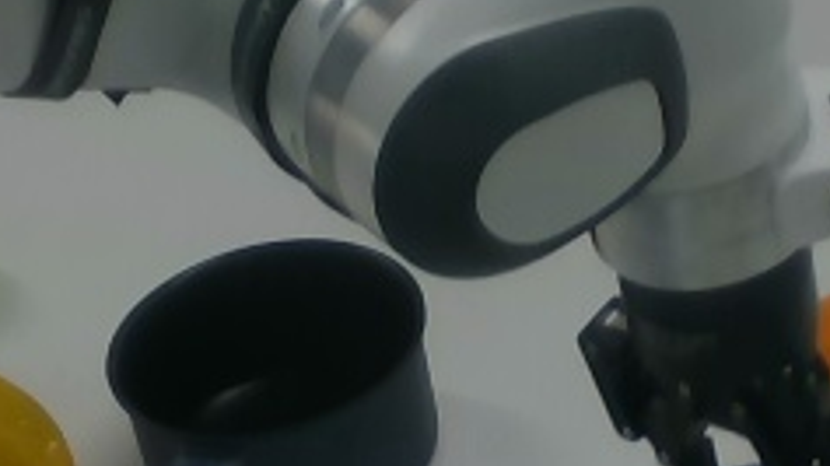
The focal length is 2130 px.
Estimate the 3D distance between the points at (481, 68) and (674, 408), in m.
0.251
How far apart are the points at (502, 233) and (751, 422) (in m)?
0.197
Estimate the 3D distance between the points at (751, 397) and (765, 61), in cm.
16.4
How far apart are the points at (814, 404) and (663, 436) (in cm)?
8.9
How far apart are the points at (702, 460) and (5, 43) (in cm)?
37.3
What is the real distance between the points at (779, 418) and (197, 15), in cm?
27.8
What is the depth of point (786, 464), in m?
0.837
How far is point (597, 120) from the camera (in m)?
0.666
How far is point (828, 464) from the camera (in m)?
0.860
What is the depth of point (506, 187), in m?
0.663
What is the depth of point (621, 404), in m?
0.890
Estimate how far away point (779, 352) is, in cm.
79.7
